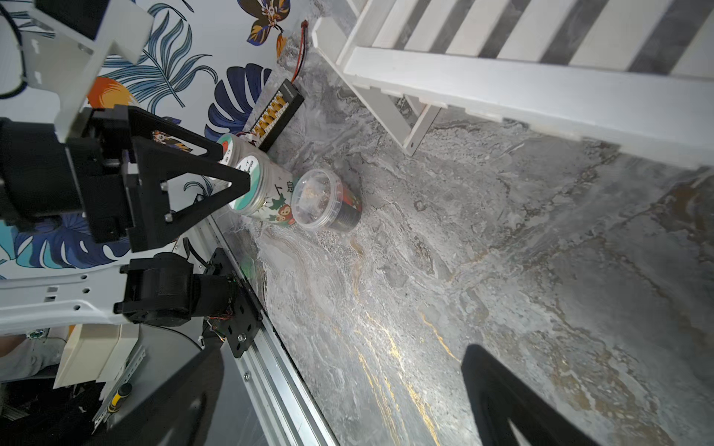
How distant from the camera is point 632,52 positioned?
0.097 metres

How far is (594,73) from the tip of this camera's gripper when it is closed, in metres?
0.141

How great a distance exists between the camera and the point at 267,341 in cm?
36.8

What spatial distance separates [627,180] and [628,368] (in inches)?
4.82

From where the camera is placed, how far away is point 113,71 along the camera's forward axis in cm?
44.5

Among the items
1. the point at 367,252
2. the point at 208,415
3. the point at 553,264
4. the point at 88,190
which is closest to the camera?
the point at 208,415

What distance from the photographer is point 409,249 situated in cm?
27.1

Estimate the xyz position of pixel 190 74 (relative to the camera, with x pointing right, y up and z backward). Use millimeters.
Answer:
(-320, 276, -514)

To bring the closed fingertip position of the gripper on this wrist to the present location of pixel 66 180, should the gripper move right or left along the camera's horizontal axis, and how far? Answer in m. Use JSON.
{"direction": "left", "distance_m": 0.182}

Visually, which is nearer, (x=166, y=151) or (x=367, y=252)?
(x=166, y=151)

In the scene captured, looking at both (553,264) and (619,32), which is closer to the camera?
(619,32)

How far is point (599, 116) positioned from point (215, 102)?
0.643 m

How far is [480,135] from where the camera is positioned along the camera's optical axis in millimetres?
255

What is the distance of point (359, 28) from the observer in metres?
0.180

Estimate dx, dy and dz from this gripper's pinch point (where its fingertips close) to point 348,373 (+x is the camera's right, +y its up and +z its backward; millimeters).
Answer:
(2, -112, -185)

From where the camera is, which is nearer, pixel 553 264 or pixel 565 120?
pixel 565 120

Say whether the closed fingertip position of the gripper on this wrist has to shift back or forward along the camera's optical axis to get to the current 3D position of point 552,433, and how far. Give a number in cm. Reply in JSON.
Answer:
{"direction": "back", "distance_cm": 3.7}

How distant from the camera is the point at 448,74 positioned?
0.441 feet

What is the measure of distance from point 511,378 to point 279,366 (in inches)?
13.24

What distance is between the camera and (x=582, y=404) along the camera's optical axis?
0.566 ft

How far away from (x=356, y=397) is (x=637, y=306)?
24.5cm

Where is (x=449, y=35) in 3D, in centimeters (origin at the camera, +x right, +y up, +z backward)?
(6.4, 10.4, -15.3)

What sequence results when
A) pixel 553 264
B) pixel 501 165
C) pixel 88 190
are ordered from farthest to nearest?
pixel 501 165 → pixel 553 264 → pixel 88 190

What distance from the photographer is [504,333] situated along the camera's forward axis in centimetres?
20.7

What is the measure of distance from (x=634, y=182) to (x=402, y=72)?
18.9cm

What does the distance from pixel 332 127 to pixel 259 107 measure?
243 millimetres

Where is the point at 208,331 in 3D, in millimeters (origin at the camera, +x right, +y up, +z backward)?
(-237, -183, -433)
